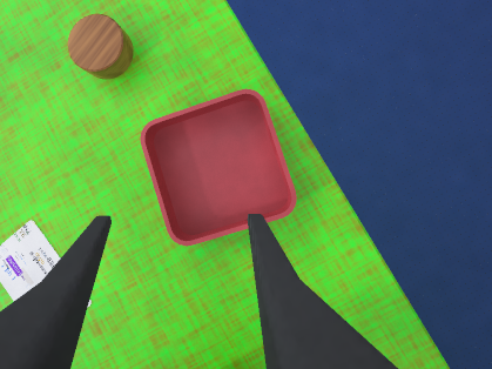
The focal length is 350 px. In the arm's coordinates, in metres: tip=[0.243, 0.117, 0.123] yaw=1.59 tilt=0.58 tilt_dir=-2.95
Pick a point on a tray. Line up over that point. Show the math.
Tray: at (217, 167)
Where the gripper would land: (220, 191)
Gap right in the image: about -0.002 m
Gap up in the image: about 0.018 m
Image right, in the arm's axes = (cos(yaw), sin(yaw)) = (cos(1.59), sin(1.59)) = (-0.019, 1.000)
Image up, in the arm's axes = (-sin(yaw), cos(yaw)) = (-1.000, -0.019)
Move = gap right * image right + gap up * image up = -0.002 * (-0.019, 1.000) + 0.018 * (-1.000, -0.019) = (-0.018, -0.002) m
Goal = tip + move = (0.243, 0.117) + (-0.018, -0.002) = (0.225, 0.115) m
Distance to move = sqrt((-0.018)^2 + (-0.002)^2) = 0.018 m
Lined up before the move (within 0.02 m)? 0.018 < 0.02, so yes
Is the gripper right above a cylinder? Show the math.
Cylinder: at (100, 46)
Where the gripper would land: (220, 191)
Gap right in the image: about -0.088 m
Gap up in the image: about 0.111 m
Image right, in the arm's axes = (cos(yaw), sin(yaw)) = (cos(1.59), sin(1.59)) = (-0.019, 1.000)
Image up, in the arm's axes = (-sin(yaw), cos(yaw)) = (-1.000, -0.019)
Move = gap right * image right + gap up * image up = -0.088 * (-0.019, 1.000) + 0.111 * (-1.000, -0.019) = (-0.109, -0.090) m
Goal = tip + move = (0.243, 0.117) + (-0.109, -0.090) = (0.134, 0.027) m
Distance to move = sqrt((-0.109)^2 + (-0.090)^2) = 0.141 m
Lined up (within 0.02 m)? 0.141 >= 0.02, so no
